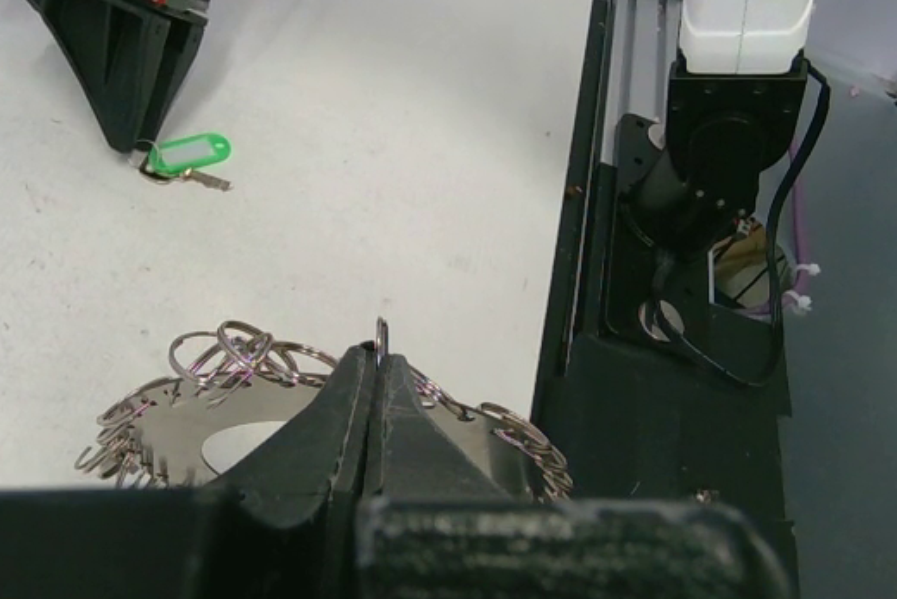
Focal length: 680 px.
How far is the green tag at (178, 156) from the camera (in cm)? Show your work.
Real size: about 4.9 cm
Edges: (148, 163), (230, 146)
Apparent size = sqrt((230 - 148)^2 + (163 - 146)^2) = 84 px
Depth = focal length * real size / apparent size = 680 * 4.9 / 84 = 39.7 cm
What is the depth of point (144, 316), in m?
0.35
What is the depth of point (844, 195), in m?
0.53
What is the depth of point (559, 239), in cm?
44.3
